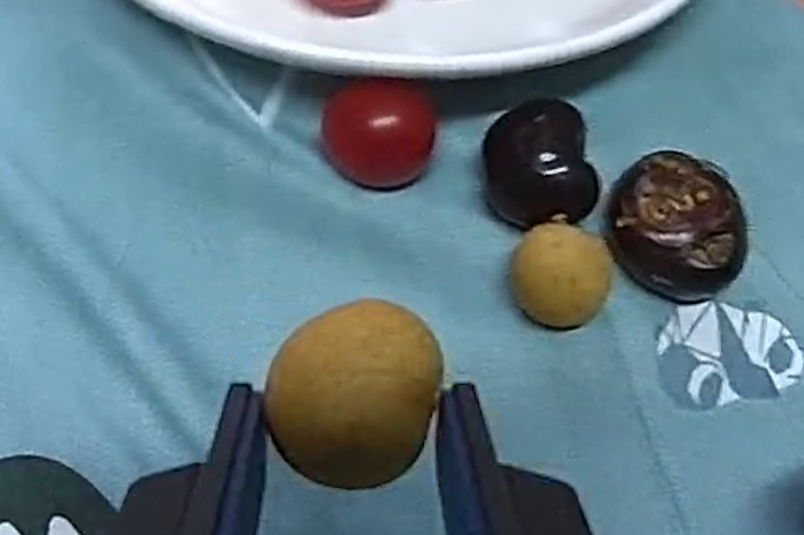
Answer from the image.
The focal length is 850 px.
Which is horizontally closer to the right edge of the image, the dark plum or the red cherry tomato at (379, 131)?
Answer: The dark plum.
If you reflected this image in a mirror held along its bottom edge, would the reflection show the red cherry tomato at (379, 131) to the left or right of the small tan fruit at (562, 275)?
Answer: Left.
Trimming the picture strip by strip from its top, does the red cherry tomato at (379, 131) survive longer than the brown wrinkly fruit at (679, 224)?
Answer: No.
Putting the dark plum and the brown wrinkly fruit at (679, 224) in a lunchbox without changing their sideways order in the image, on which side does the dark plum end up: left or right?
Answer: Left.
